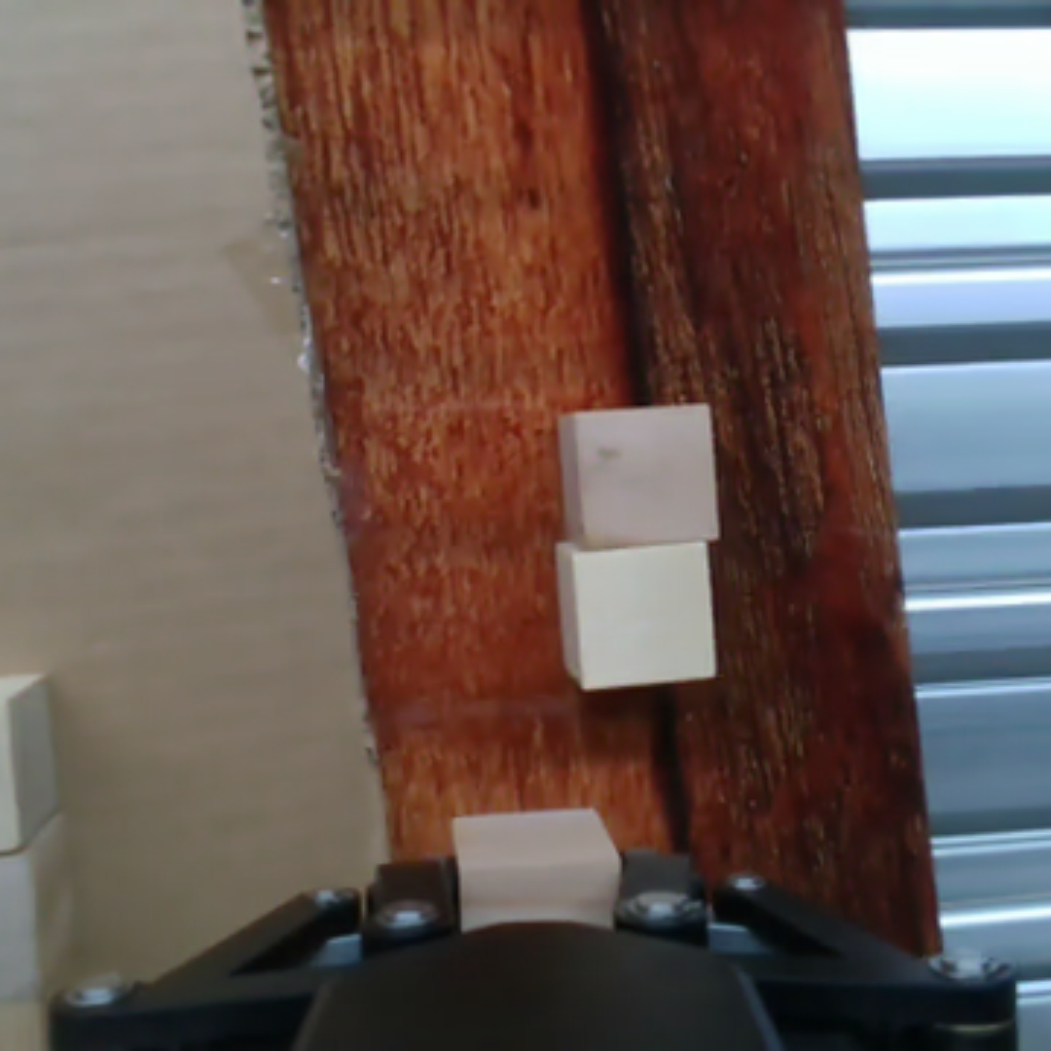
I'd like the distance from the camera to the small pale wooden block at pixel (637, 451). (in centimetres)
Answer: Approximately 28.2 cm.
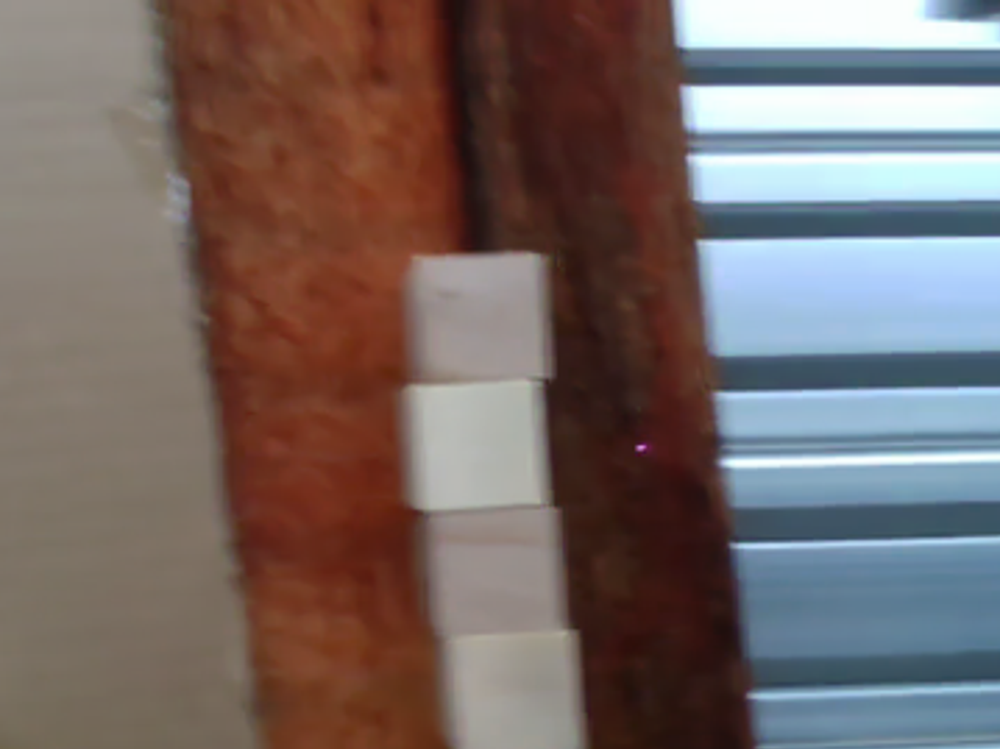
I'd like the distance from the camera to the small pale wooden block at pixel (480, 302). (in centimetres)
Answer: Approximately 29.5 cm.
